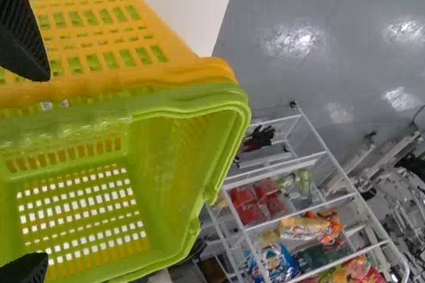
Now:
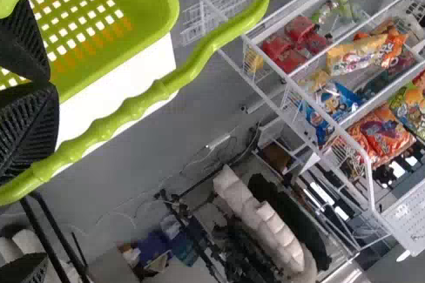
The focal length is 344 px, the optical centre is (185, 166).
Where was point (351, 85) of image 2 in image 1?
[294, 248]
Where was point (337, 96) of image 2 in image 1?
[280, 257]
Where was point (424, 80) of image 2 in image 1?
[350, 267]
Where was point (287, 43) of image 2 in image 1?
[252, 198]
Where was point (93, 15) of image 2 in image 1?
[125, 228]
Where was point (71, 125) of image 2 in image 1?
hidden
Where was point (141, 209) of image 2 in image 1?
out of view
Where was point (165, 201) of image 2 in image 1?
out of view
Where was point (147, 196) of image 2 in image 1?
hidden
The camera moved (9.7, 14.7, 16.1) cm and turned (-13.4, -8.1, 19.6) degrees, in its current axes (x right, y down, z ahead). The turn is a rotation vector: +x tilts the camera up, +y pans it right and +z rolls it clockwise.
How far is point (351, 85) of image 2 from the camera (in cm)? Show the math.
Match in image 1: (294, 248)
Lens distortion: small
With the camera's turn undone = (294, 248) rotated by (13.4, 8.1, -19.6) degrees = (356, 119)
Parallax in y = 119 - 85 = 34 px
Pixels from centre = 119 - 166 = -47 px
Depth = (focal length · move down - pixels from centre · move ahead) / parallax = (344 · 14.7 - (-47) · 16.1) / 34 = (5056.8 - (-756.7)) / 34 = 5813.5 / 34 = 171.0 cm
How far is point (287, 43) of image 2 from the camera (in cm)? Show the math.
Match in image 1: (252, 198)
Lens distortion: small
With the camera's turn undone = (252, 198) rotated by (13.4, 8.1, -19.6) degrees = (298, 84)
Parallax in y = 84 - 43 = 41 px
Pixels from centre = 84 - 166 = -82 px
Depth = (focal length · move down - pixels from centre · move ahead) / parallax = (344 · 14.7 - (-82) · 16.1) / 41 = (5056.8 - (-1320.2)) / 41 = 6377 / 41 = 155.5 cm
